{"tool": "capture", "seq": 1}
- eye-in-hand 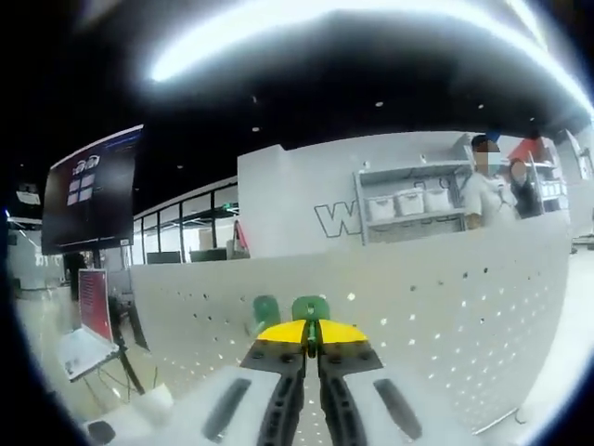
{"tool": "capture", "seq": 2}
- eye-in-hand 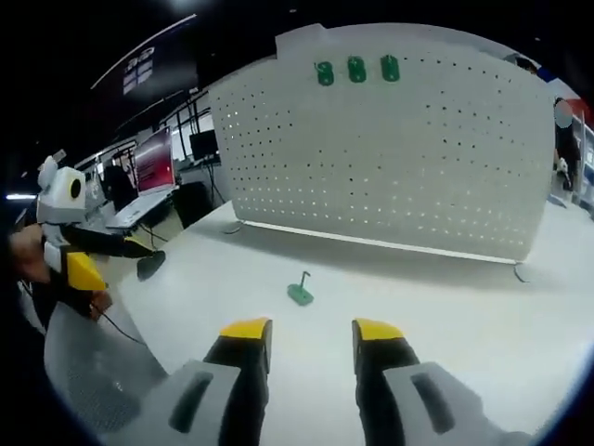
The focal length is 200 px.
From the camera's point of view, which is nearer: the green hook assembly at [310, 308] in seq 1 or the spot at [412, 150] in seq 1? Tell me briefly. Going with the green hook assembly at [310, 308] in seq 1.
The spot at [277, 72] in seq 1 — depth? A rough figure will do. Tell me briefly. The camera is 1.6 metres from the spot at [277, 72] in seq 1.
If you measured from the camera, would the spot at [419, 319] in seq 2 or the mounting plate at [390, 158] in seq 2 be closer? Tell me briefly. Looks like the spot at [419, 319] in seq 2.
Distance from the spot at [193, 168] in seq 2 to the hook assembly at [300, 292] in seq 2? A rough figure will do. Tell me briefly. They're about 2.8 metres apart.
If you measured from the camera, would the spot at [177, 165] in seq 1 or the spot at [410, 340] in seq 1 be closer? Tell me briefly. Closer: the spot at [410, 340] in seq 1
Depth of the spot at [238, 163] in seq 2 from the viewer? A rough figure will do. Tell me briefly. I'd estimate 0.4 metres.
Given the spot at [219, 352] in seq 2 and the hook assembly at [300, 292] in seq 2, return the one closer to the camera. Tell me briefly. The closer one is the spot at [219, 352] in seq 2.
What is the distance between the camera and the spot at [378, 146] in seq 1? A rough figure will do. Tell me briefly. 2.6 metres from the camera.
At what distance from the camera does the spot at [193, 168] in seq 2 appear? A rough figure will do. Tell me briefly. It's about 2.4 metres away.
